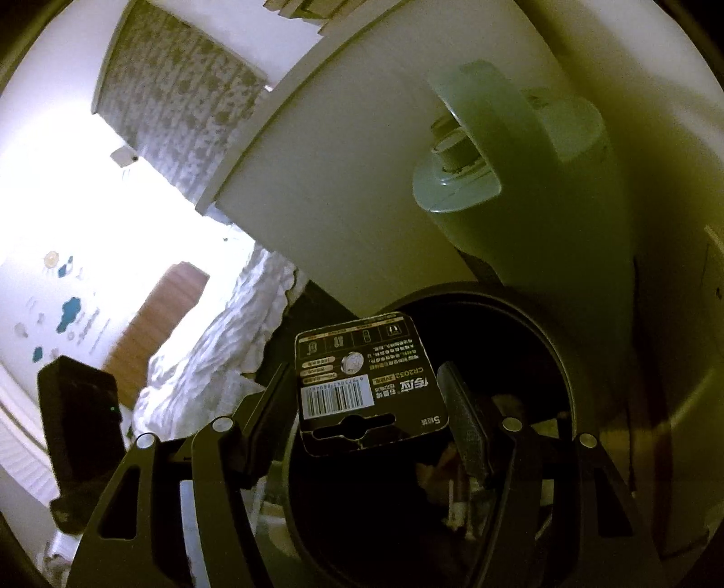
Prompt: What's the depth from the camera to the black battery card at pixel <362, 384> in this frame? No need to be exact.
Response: 0.11 m

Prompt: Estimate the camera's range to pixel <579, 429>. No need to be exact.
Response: 0.10 m

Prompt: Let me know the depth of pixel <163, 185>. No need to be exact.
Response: 1.77 m

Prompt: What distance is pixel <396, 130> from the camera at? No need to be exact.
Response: 0.29 m

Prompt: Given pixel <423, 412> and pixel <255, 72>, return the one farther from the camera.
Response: Pixel <255, 72>

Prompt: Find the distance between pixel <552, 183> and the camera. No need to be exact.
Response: 0.12 m

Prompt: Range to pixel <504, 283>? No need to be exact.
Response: 0.19 m

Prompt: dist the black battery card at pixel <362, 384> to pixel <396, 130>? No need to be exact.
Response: 0.31 m

